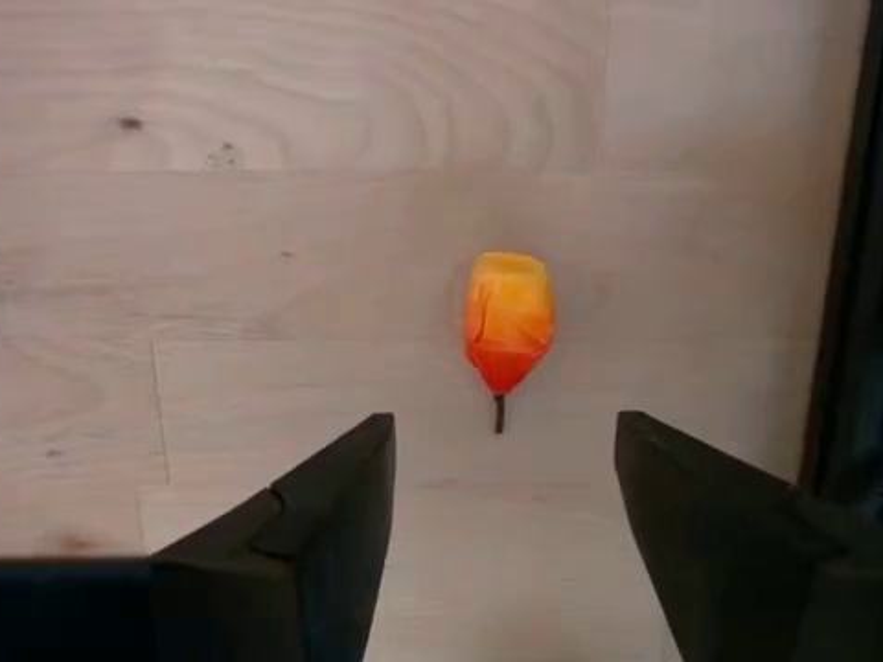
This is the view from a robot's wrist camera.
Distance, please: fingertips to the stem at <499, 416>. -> 2.4 in
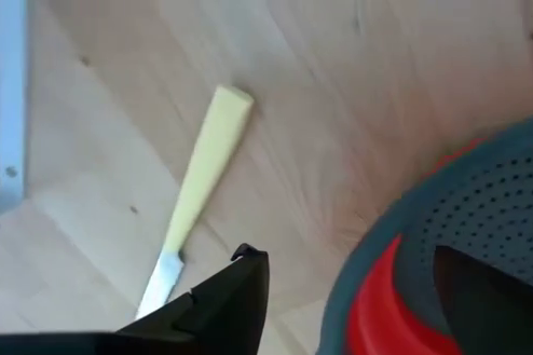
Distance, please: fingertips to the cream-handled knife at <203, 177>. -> 4.4 in
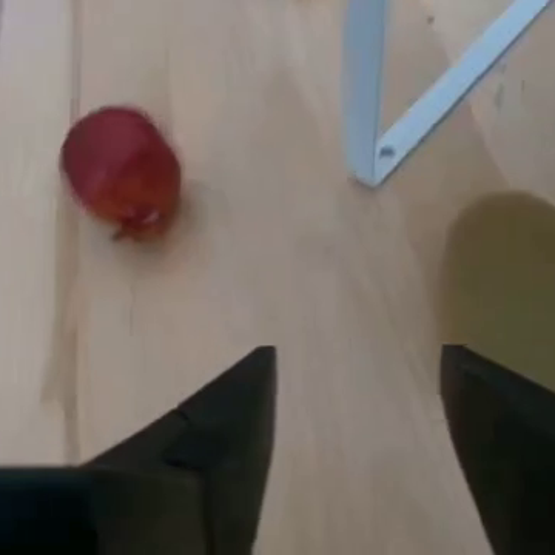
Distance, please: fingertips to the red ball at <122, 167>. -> 5.0 in
